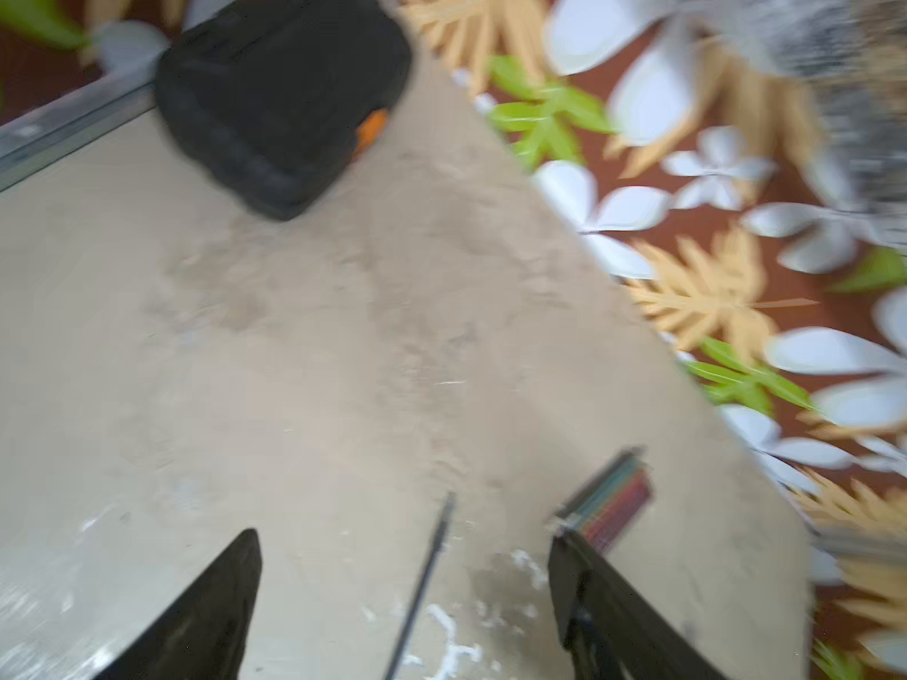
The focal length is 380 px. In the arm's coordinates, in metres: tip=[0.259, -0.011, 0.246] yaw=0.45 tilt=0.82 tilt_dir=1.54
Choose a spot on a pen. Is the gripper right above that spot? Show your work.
Pen: at (422, 585)
Spot straight below the gripper: (272, 471)
Error right in the picture ≈ 0.139 m
Error up in the picture ≈ -0.099 m
Picture right, in the arm's axes = (cos(yaw), sin(yaw)) = (cos(0.45), sin(0.45)) = (0.900, 0.435)
Picture up, in the arm's axes = (-sin(yaw), cos(yaw)) = (-0.435, 0.900)
Move = error right · picture right + error up · picture up = 0.139 · (0.900, 0.435) + (-0.099) · (-0.435, 0.900) = (0.168, -0.029) m
New position = tip + move = (0.259, -0.011) + (0.168, -0.029) = (0.427, -0.040) m
Length of the move = √(0.168² + (-0.029)²) = 0.170 m
Lined up (within 0.02 m)? 0.170 ≥ 0.02, so no
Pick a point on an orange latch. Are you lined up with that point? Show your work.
Orange latch: at (371, 130)
Spot straight below the gripper: (272, 471)
Error right in the picture ≈ 0.063 m
Error up in the picture ≈ 0.297 m
Picture right, in the arm's axes = (cos(yaw), sin(yaw)) = (cos(0.45), sin(0.45)) = (0.900, 0.435)
Picture up, in the arm's axes = (-sin(yaw), cos(yaw)) = (-0.435, 0.900)
Move = error right · picture right + error up · picture up = 0.063 · (0.900, 0.435) + 0.297 · (-0.435, 0.900) = (-0.072, 0.295) m
New position = tip + move = (0.259, -0.011) + (-0.072, 0.295) = (0.187, 0.284) m
Length of the move = √((-0.072)² + 0.295²) = 0.304 m
Lined up (within 0.02 m)? 0.304 ≥ 0.02, so no
